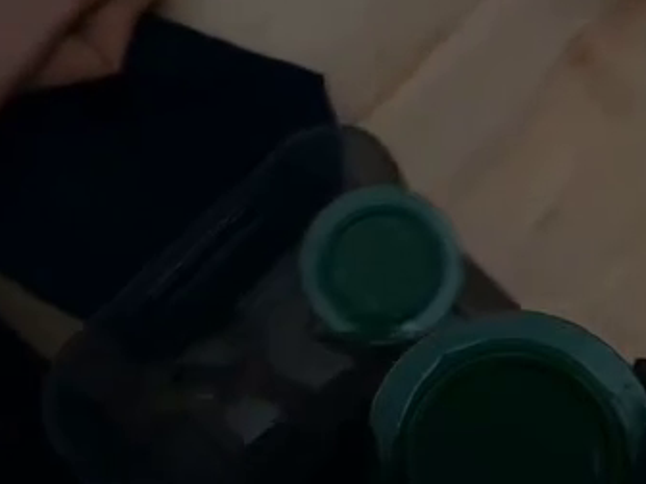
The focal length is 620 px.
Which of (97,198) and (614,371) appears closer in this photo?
(614,371)

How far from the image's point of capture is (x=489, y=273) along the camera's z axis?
28.1 centimetres

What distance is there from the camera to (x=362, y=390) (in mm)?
91

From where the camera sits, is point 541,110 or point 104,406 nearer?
point 104,406

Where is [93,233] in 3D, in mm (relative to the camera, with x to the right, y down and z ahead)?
(-88, -3, 263)

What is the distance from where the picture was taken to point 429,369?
9.1cm

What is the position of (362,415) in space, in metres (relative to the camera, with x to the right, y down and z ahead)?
(0.006, 0.024, 0.085)

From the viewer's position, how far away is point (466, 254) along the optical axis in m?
0.282

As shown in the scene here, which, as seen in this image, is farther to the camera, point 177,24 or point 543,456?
point 177,24

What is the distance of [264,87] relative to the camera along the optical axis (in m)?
0.295

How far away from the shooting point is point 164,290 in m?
0.221

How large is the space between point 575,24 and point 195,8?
0.614ft

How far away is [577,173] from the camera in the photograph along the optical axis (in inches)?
11.26

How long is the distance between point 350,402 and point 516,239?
217mm

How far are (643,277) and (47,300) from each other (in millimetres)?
258

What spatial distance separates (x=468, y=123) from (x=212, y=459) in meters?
0.187

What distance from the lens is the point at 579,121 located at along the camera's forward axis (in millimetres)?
291

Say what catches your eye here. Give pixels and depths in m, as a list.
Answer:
- green-lidded jar [510,448]: 0.085 m
